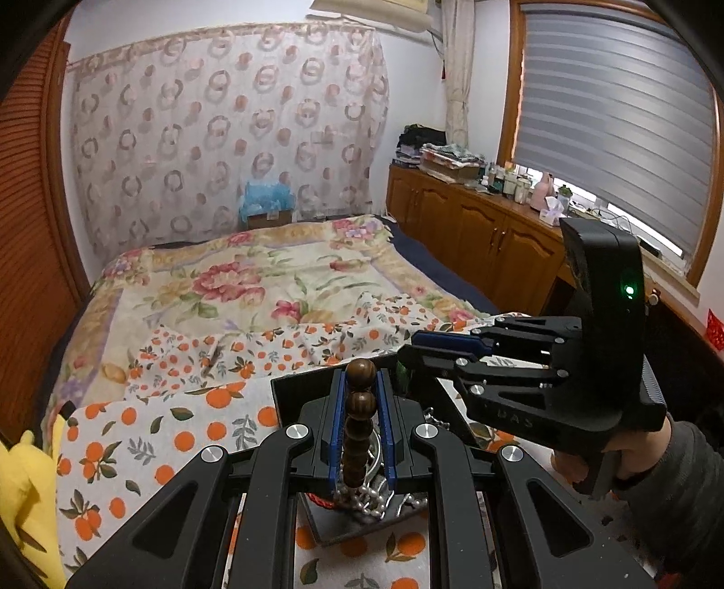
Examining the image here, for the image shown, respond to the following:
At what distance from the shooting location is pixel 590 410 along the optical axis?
0.091 m

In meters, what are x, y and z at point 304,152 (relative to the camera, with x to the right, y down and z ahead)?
(-0.398, -1.089, 1.709)

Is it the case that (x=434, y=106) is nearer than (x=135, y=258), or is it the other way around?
(x=135, y=258)

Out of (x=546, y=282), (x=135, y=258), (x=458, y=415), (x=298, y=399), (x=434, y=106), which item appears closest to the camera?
(x=458, y=415)

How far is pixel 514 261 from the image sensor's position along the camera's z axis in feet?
4.188

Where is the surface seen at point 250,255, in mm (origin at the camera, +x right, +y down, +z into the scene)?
(-463, -218, 1079)

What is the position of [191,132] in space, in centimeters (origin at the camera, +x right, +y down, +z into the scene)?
(-108.1, -111.7, 125.5)

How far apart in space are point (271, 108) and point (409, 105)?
1065 mm

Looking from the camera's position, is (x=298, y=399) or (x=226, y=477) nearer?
(x=226, y=477)

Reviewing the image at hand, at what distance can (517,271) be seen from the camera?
1273mm

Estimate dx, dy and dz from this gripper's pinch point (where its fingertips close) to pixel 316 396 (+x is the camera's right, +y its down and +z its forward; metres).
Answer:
(-0.037, 0.039, 0.092)

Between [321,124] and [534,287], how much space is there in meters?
1.689

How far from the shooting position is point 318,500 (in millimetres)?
174

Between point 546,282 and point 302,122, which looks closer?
point 546,282

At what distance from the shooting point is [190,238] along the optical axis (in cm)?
165.4

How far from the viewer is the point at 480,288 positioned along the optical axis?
60.96 inches

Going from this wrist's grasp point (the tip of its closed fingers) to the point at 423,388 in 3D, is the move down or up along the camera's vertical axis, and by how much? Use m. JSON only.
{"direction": "down", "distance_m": 0.035}

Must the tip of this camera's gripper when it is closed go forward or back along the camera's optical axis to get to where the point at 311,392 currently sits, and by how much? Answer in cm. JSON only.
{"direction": "forward", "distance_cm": 8.8}

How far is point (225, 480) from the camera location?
60 mm

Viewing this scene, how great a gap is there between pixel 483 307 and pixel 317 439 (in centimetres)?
93.5

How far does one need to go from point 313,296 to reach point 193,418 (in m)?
0.678

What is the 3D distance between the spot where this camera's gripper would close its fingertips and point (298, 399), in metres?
0.108

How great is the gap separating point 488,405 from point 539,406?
0.092 ft

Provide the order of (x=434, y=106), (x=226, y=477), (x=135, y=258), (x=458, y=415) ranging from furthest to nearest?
1. (x=434, y=106)
2. (x=135, y=258)
3. (x=458, y=415)
4. (x=226, y=477)

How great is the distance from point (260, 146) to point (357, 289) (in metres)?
1.376

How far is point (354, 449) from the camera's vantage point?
4.95 inches

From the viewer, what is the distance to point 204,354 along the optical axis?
57.2 centimetres
